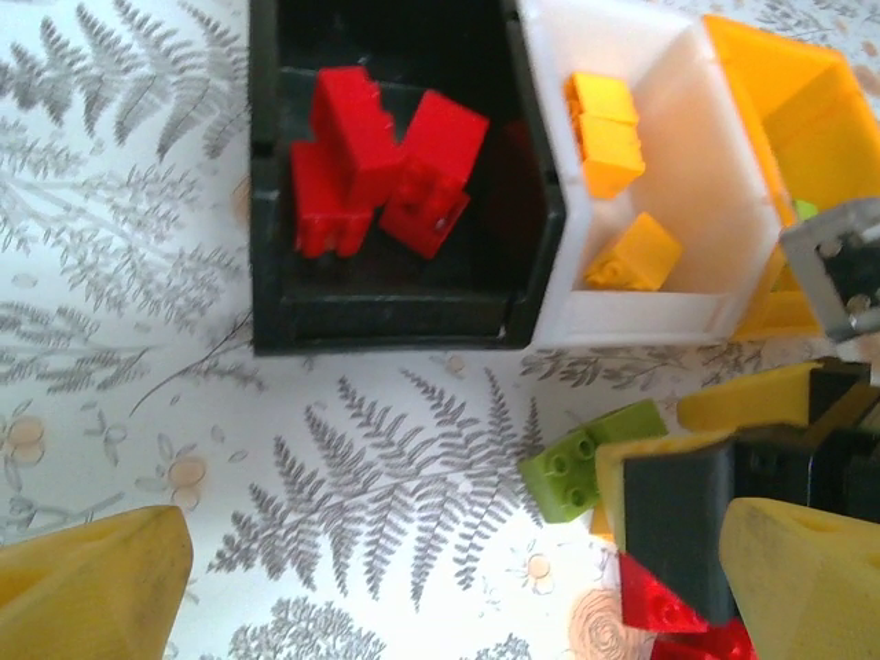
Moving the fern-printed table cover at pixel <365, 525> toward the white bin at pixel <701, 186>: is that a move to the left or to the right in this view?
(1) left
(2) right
2
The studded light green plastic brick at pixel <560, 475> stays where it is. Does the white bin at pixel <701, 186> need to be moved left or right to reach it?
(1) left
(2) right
1
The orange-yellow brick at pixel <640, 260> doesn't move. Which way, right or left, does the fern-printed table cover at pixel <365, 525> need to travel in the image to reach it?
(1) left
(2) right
2
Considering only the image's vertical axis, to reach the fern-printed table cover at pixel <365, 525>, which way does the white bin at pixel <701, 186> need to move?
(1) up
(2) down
2
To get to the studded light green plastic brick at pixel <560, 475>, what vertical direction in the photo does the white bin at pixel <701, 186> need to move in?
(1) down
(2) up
1
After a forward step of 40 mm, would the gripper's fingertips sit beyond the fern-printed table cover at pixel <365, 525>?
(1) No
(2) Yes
1
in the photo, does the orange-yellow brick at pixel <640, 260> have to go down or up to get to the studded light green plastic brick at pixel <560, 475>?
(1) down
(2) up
1
